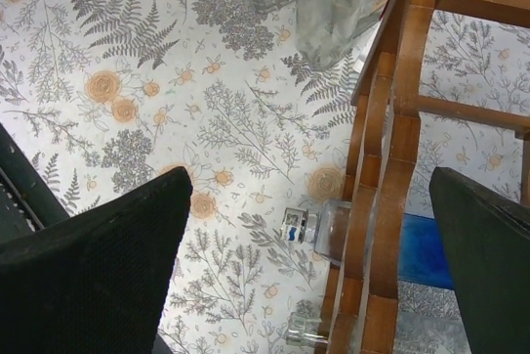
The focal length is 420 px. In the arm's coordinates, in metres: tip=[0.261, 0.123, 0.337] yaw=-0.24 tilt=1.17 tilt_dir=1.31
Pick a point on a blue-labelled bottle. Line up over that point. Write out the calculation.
Blue-labelled bottle: at (314, 229)
Where the gripper would land: (301, 222)
Gap right in the picture ≈ 0.013 m
Gap up in the picture ≈ -0.006 m
Picture right, in the arm's axes = (cos(yaw), sin(yaw)) = (cos(-0.24), sin(-0.24)) = (0.971, -0.238)
Picture up, in the arm's axes = (-sin(yaw), cos(yaw)) = (0.238, 0.971)
Move = gap right · picture right + gap up · picture up = 0.013 · (0.971, -0.238) + (-0.006) · (0.238, 0.971) = (0.011, -0.009) m
Goal = tip + move = (0.261, 0.123) + (0.011, -0.009) = (0.272, 0.114) m
Length of the move = √(0.011² + (-0.009)²) = 0.014 m
Lined up before moving (within 0.02 m)? 0.014 < 0.02, so yes
